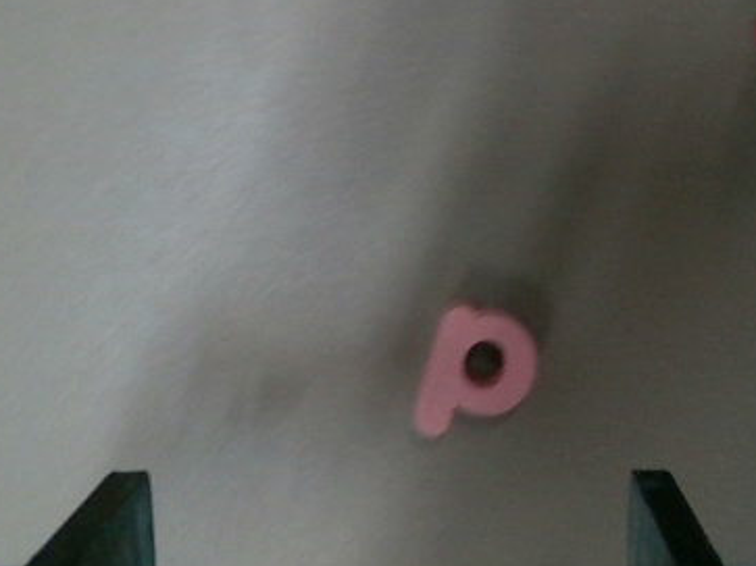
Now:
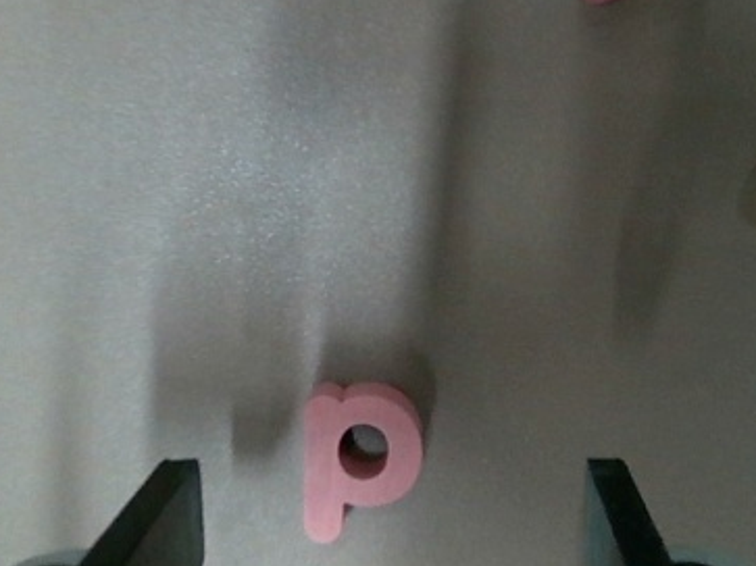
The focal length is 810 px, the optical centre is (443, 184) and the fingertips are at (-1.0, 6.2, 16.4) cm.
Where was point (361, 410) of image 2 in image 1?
[493, 329]
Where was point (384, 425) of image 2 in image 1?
[506, 347]
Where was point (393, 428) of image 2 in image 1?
[514, 351]
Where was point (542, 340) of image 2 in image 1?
[648, 312]
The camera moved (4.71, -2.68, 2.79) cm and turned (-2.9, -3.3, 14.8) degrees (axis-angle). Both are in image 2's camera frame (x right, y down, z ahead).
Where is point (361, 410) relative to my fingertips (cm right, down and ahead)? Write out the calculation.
Same point in image 1: (493, 329)
Lens distortion: small
Corrected for the turn = (493, 329) rotated by (2.9, 3.3, -14.8) degrees = (569, 265)
Parallax in x = 569 - 361 = 208 px
Pixels from centre = 569 - 443 = 126 px
Depth = (focal length × move right - pixels from centre × move ahead) / parallax = (810 × 4.71 - 126 × 2.79) / 208 = (3815.1 - 351.54) / 208 = 3463.56 / 208 = 16.7 cm
Right of the camera = (x - centre x) × depth / focal length = (361 - 443) × 16.7 / 810 = -1.7 cm
Down from the camera = (y - centre y) × depth / focal length = (410 - 184) × 16.7 / 810 = 4.7 cm
Offset = (right, down, depth) - fingertips = (-1.7, 4.7, 16.7) - (-1.0, 6.2, 16.4) = (-0.7, -1.5, 0.3) cm
Is that point where the fingertips would close? maybe
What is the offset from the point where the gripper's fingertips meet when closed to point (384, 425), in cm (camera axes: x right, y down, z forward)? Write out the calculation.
Same point in image 1: (506, 347)
Lens distortion: small
Corrected for the turn = (506, 347) rotated by (2.9, 3.3, -14.8) degrees = (586, 279)
Parallax in x = 586 - 384 = 202 px
Pixels from centre = 586 - 443 = 143 px
Depth = (focal length × move right - pixels from centre × move ahead) / parallax = (810 × 4.71 - 143 × 2.79) / 202 = (3815.1 - 398.97) / 202 = 3416.13 / 202 = 16.9 cm
Right of the camera = (x - centre x) × depth / focal length = (384 - 443) × 16.9 / 810 = -1.2 cm
Down from the camera = (y - centre y) × depth / focal length = (425 - 184) × 16.9 / 810 = 5.0 cm
Offset = (right, down, depth) - fingertips = (-1.2, 5.0, 16.9) - (-1.0, 6.2, 16.4) = (-0.2, -1.2, 0.5) cm
Is that point where the fingertips would close? maybe
